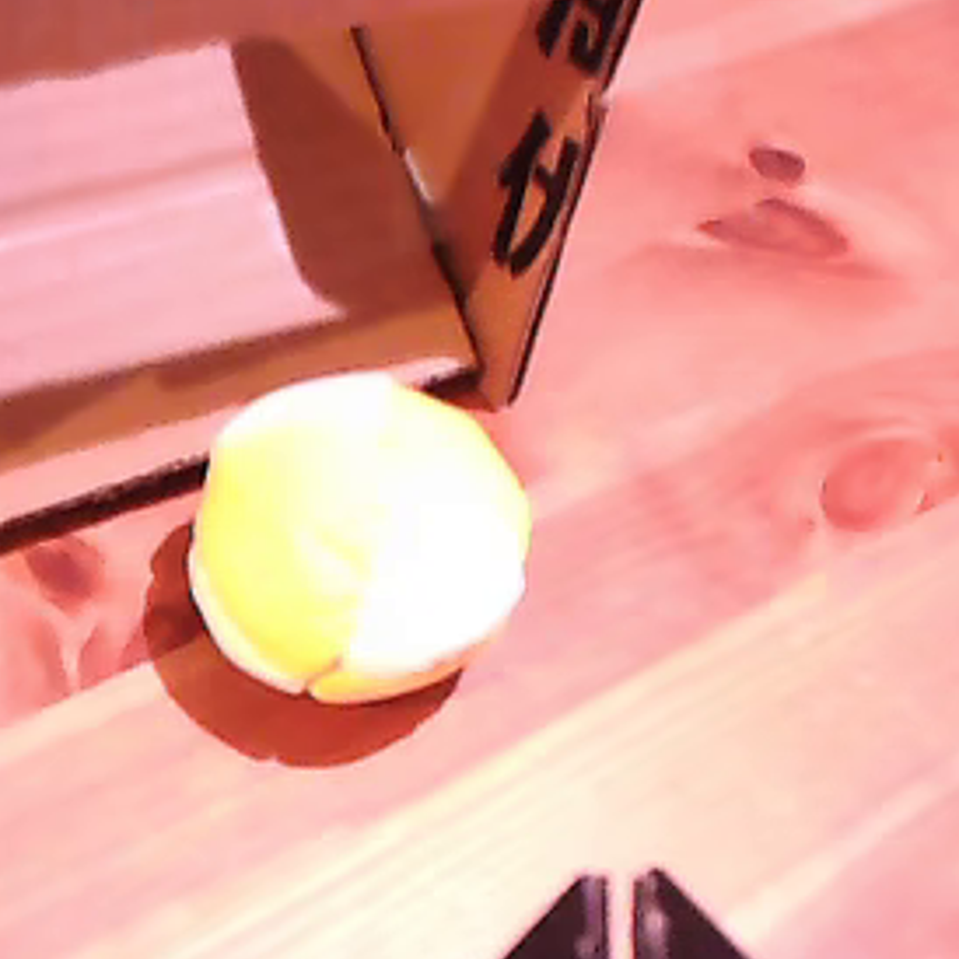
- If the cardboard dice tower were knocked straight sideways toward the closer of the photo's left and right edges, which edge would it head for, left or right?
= left
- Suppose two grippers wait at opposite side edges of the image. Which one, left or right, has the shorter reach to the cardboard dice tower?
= left
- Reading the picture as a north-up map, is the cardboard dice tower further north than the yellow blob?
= yes
